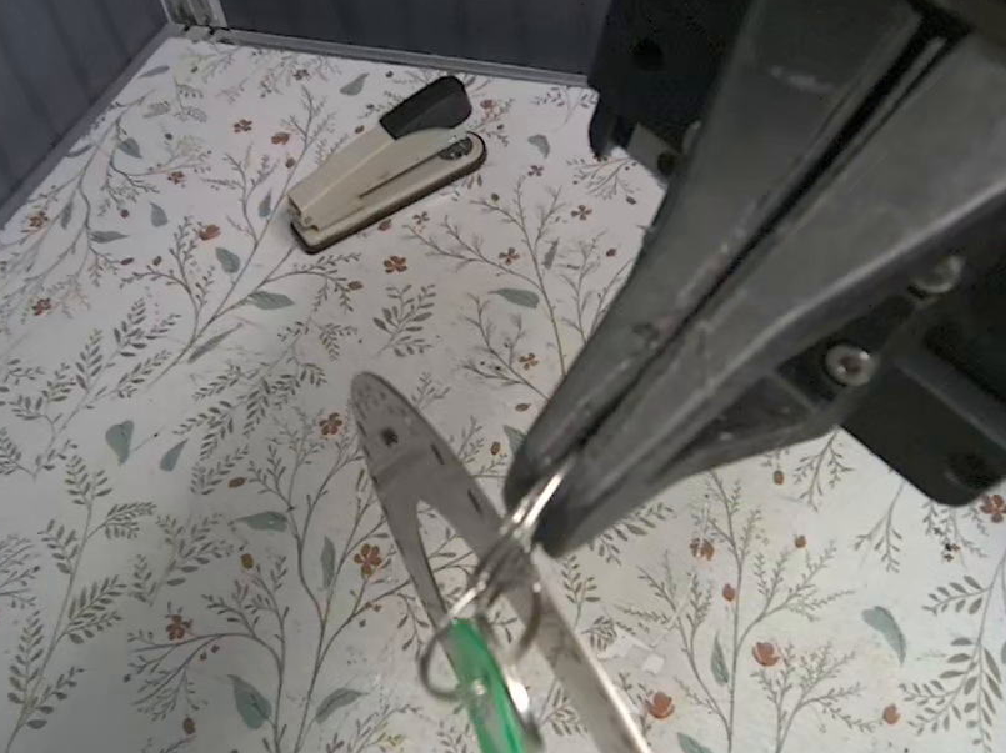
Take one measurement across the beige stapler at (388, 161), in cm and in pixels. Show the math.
Actual span: about 14.9 cm
Opposite edges: (289, 218), (472, 115)
Apparent span = sqrt((472 - 289)^2 + (218 - 115)^2) = 210 px
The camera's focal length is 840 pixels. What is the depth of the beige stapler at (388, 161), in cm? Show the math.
Depth = focal length * actual span / apparent span = 840 * 14.9 / 210 = 59.6 cm
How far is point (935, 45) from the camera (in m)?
0.112
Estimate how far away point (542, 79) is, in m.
0.701
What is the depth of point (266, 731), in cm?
41.3
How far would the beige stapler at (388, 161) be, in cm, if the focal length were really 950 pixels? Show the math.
Depth = focal length * actual span / apparent span = 950 * 14.9 / 210 = 67.4 cm
